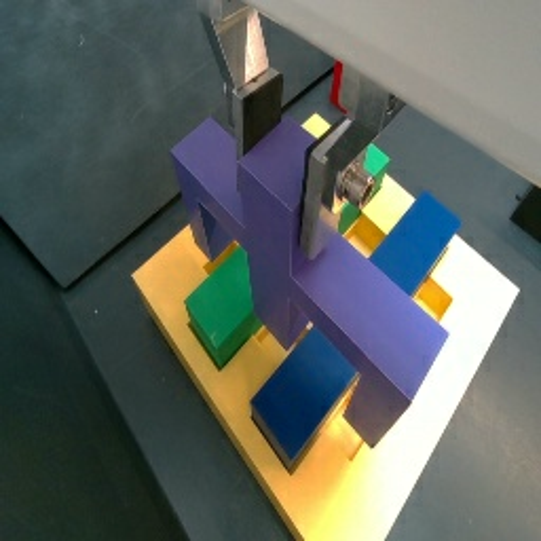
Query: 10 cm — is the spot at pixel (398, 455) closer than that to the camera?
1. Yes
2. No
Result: 2
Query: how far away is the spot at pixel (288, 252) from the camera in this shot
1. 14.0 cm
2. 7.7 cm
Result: 1
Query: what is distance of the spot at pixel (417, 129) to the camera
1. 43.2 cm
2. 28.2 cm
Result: 1
